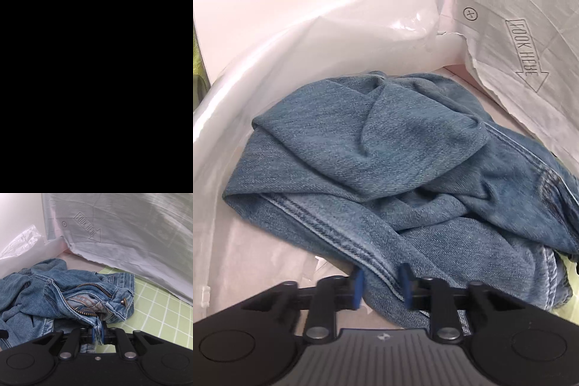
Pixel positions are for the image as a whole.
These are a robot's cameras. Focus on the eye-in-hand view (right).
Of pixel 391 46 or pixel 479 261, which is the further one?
pixel 391 46

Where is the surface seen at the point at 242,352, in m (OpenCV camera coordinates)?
(-0.040, 0.042, 0.040)

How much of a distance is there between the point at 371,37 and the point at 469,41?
27.0 cm

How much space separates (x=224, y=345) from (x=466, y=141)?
0.166 metres

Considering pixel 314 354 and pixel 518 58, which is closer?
pixel 314 354

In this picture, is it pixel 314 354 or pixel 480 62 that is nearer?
pixel 314 354

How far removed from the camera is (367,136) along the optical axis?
0.464ft

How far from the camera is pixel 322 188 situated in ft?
0.433

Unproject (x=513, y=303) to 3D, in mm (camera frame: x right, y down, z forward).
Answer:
(50, 41, 69)

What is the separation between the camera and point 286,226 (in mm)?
135

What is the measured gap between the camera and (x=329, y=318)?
6.3 cm

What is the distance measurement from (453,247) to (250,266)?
136mm

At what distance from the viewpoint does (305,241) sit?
13.6cm

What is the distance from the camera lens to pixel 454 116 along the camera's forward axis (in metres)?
0.154

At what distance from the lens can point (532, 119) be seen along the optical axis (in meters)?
0.322

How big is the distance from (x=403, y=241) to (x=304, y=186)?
69 mm

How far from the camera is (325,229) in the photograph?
126 mm
